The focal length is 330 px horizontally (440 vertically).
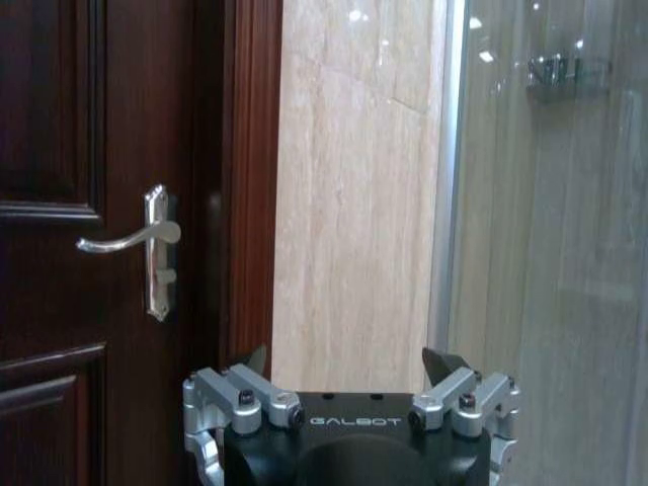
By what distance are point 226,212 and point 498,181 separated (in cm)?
59.1

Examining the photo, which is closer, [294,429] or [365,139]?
[294,429]

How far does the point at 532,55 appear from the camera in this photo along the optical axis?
2.209ft

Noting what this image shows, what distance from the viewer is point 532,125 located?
673mm

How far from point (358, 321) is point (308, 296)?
0.445ft

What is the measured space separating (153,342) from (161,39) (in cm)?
30.9

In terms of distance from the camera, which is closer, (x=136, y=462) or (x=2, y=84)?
(x=2, y=84)

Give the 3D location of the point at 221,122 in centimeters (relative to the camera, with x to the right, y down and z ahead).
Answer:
(-13.7, -12.1, 42.1)

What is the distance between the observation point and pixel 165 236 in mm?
427

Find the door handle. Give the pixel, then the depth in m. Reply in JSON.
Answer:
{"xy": [132, 241], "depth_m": 0.392}

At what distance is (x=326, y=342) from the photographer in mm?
562

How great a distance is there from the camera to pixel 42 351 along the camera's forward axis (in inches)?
14.95

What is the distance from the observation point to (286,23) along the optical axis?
1.531 ft

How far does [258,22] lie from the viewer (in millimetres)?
417

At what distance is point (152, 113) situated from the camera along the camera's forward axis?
1.427ft

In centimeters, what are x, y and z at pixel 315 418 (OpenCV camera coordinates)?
(-0.5, 5.0, 12.8)

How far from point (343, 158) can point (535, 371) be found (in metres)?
0.511

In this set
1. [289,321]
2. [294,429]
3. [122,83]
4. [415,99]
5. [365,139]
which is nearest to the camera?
[294,429]
